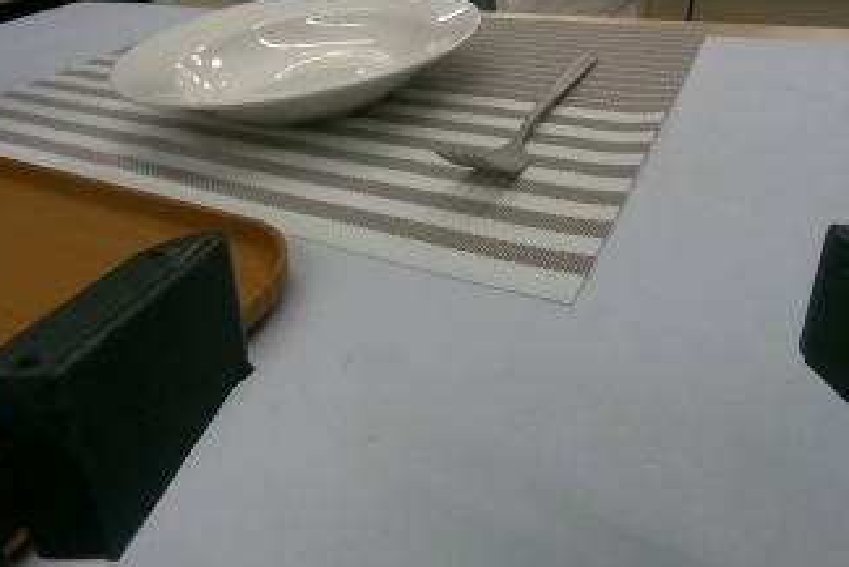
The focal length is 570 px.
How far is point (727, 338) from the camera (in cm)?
17.0
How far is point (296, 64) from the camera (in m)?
0.39
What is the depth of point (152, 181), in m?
0.28
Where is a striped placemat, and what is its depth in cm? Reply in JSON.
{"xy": [346, 181], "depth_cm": 26.6}
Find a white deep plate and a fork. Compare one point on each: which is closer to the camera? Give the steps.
White deep plate: at (288, 58), depth ≈ 38.9 cm
Fork: at (505, 160), depth ≈ 26.3 cm
Compare the depths: 26.3 < 38.9
Closer: fork
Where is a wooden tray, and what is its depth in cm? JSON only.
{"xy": [35, 226], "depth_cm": 24.9}
